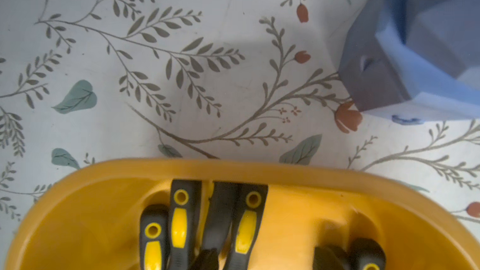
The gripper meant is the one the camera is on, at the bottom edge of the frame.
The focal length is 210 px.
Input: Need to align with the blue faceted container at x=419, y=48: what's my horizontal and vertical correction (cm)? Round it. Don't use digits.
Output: Five centimetres right, eight centimetres up.
